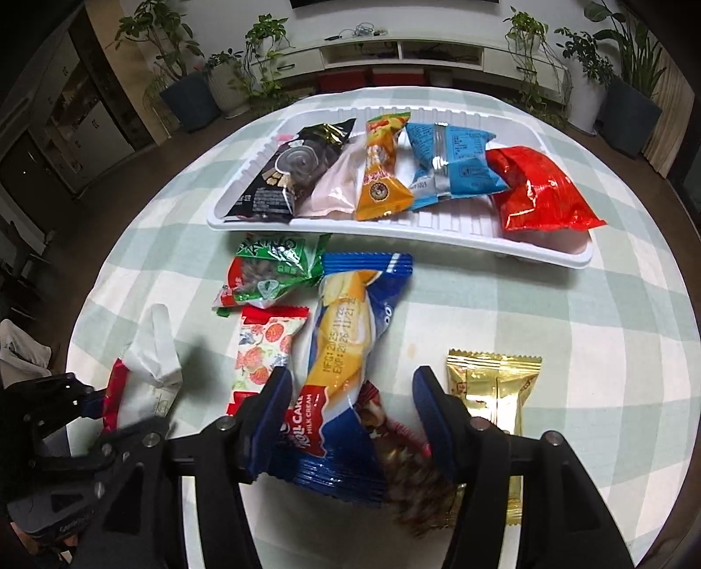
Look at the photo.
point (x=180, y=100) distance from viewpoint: 126 centimeters
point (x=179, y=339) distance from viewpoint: 16 centimeters
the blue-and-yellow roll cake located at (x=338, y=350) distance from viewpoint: 10 centimeters
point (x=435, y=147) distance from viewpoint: 15 centimeters
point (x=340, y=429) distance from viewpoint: 8 centimeters
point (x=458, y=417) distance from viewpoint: 8 centimeters
